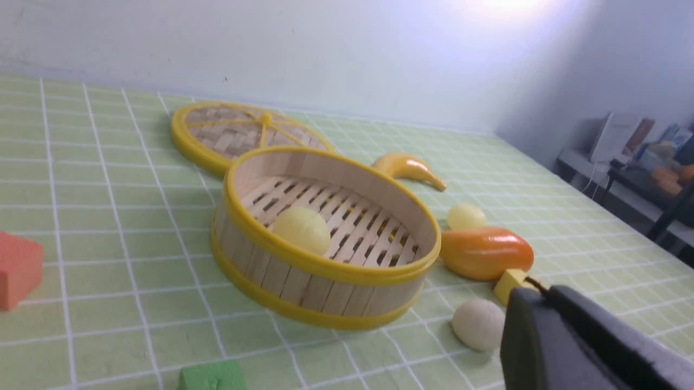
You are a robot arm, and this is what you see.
Question: What is the direct line distance between the surface at <201, 189> and the surface at <23, 179>?
Answer: approximately 6.2 inches

Question: Say the depth of the surface at <38, 268>.
Answer: approximately 13.5 inches

Question: I want to know how far the surface at <38, 268> is from the surface at <648, 139>.
Answer: approximately 65.0 inches

Question: Camera-wise, the surface at <470, 99> or the surface at <33, 157>, which is closer?
Answer: the surface at <33, 157>

Question: Is it the surface at <656, 36> or the surface at <23, 179> that's closer to the camera?
Answer: the surface at <23, 179>

Question: Which is nearer to us in this shot, the surface at <201, 189> or the surface at <648, 139>?
Answer: the surface at <201, 189>

